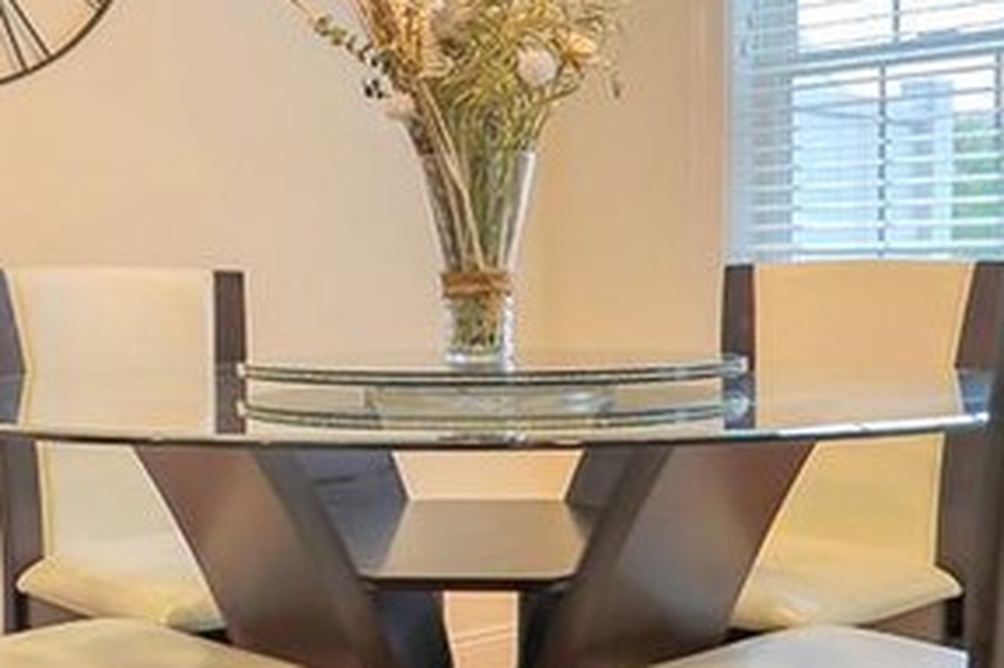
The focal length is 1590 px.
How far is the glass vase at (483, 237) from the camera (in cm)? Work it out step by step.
Edges: (485, 150), (461, 366)
True size ≈ 27.7 cm
Size in the image = √((485 - 461)² + (366 - 150)²) = 217 px
Distance from the camera = focal length · true size / size in the image = 1590 · 27.7 / 217 = 203.0 cm
